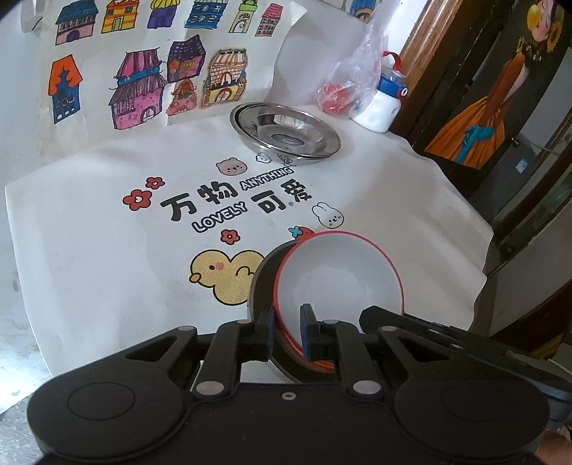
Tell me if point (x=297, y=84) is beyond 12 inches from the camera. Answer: yes
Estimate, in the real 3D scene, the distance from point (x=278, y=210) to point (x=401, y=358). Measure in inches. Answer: 9.5 inches
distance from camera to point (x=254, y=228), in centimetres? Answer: 26.7 centimetres
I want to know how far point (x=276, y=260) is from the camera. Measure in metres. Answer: 0.187 metres
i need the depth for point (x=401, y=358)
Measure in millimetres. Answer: 68 millimetres
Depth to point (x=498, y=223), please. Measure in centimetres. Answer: 184.5 centimetres
